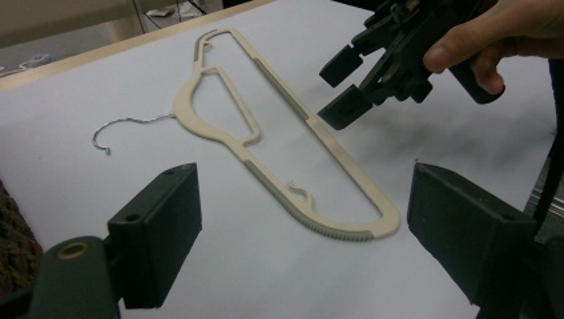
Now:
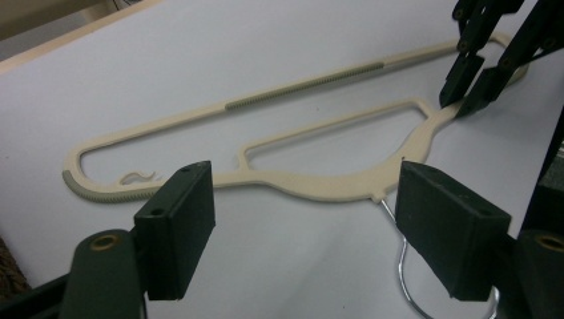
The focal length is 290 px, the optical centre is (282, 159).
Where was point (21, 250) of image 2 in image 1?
[48, 244]
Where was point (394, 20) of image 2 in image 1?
hidden
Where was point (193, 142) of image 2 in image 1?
[210, 163]
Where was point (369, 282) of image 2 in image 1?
[359, 306]
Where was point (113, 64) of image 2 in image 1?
[142, 82]
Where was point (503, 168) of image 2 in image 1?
hidden
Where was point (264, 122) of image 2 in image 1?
[276, 152]
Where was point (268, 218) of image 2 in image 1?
[273, 239]
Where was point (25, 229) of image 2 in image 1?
[53, 225]
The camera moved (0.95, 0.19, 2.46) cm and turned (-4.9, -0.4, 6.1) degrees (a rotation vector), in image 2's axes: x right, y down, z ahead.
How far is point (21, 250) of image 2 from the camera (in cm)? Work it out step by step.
Same point in image 1: (48, 244)
Lens distortion: small
With the camera's turn undone = (48, 244) rotated by (4.9, 0.4, -6.1) degrees = (66, 241)
Parallax in x = 66 - 21 = 45 px
Pixels from centre = 66 - 282 = -216 px
Depth = (focal length * move right - pixels from centre * move ahead) / parallax = (290 * 0.95 - (-216) * 2.46) / 45 = (275.5 - (-531.36)) / 45 = 806.86 / 45 = 17.9 cm
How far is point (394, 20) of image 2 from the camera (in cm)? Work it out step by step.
Same point in image 1: hidden, so can't triangulate
Estimated depth ~ 34.9 cm
